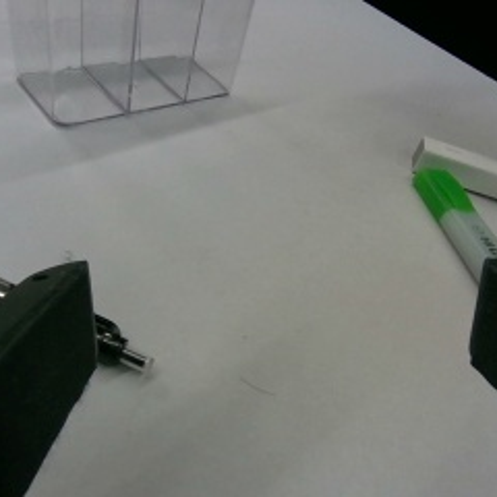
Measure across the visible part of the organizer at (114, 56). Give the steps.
Physical span: about 13.3 cm
Edges: (15, 62), (237, 62)
Span in the image = 237 - 15 = 222 px
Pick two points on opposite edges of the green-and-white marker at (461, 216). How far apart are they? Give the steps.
Physical span: about 2.2 cm
Edges: (444, 229), (473, 209)
Span in the image = sqrt((473 - 444)^2 + (229 - 209)^2) = 35 px
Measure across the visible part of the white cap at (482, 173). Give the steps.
Physical span: about 2.3 cm
Edges: (477, 191), (488, 158)
Span in the image = sqrt((488 - 477)^2 + (191 - 158)^2) = 35 px
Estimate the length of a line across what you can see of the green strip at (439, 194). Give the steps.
Physical span: about 2.5 cm
Edges: (425, 204), (458, 183)
Span in the image = sqrt((458 - 425)^2 + (204 - 183)^2) = 39 px
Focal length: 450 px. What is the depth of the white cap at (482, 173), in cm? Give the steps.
Distance from the camera = focal length * physical span / span in the image = 450 * 2.3 / 35 = 29.6 cm
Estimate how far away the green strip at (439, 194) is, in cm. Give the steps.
Distance from the camera = focal length * physical span / span in the image = 450 * 2.5 / 39 = 28.8 cm
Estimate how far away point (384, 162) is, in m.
0.31
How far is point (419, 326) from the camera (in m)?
0.21
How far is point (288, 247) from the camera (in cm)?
22.8
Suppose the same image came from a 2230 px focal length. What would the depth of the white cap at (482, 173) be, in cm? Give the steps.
Distance from the camera = focal length * physical span / span in the image = 2230 * 2.3 / 35 = 146.5 cm
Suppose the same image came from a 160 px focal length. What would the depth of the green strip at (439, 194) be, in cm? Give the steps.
Distance from the camera = focal length * physical span / span in the image = 160 * 2.5 / 39 = 10.3 cm
